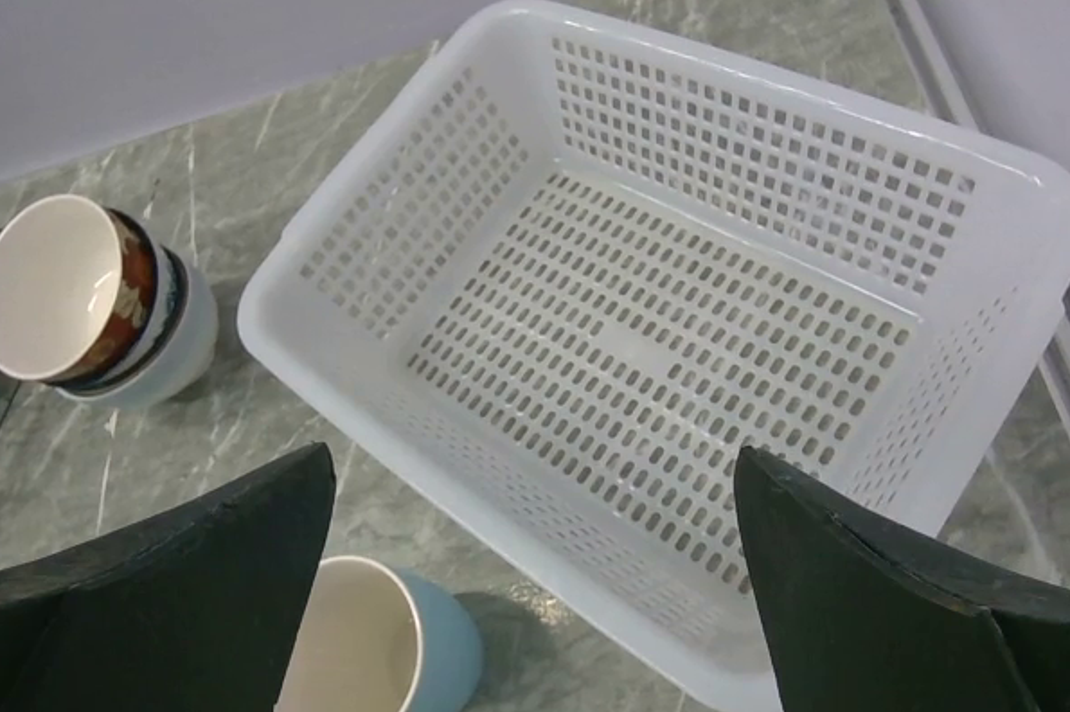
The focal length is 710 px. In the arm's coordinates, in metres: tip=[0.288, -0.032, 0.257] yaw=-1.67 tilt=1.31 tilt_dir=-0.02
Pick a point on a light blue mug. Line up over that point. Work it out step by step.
Light blue mug: at (383, 669)
Where the gripper would land: (672, 590)
Gap right in the image ≈ -0.161 m
Gap up in the image ≈ -0.032 m
Image right, in the arm's axes = (cos(yaw), sin(yaw)) = (cos(-1.67), sin(-1.67)) = (-0.099, -0.995)
Image up, in the arm's axes = (-sin(yaw), cos(yaw)) = (0.995, -0.099)
Move = gap right × image right + gap up × image up = -0.161 × (-0.099, -0.995) + (-0.032) × (0.995, -0.099) = (-0.016, 0.163) m
Target = tip + move = (0.288, -0.032) + (-0.016, 0.163) = (0.272, 0.131) m
Length of the move = √((-0.016)² + 0.163²) = 0.164 m
Lined up before the move (within 0.02 m)? 0.164 ≥ 0.02, so no
